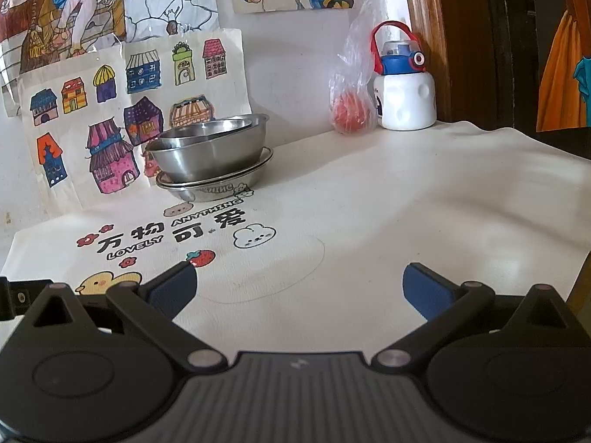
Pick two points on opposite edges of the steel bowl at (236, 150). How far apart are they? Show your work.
Physical span ≈ 13.7 cm
Edge pixels: (159, 167), (265, 137)
Span in pixels = √((265 - 159)² + (167 - 137)²) = 110 px
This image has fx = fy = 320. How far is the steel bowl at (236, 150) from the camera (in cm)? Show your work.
Depth = focal length × physical span / span in pixels = 320 × 13.7 / 110 = 39.9 cm
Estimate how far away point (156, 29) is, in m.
0.424
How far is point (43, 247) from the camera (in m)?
0.325
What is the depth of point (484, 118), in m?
0.657
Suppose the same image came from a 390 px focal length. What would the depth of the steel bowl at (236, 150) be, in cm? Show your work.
Depth = focal length × physical span / span in pixels = 390 × 13.7 / 110 = 48.6 cm
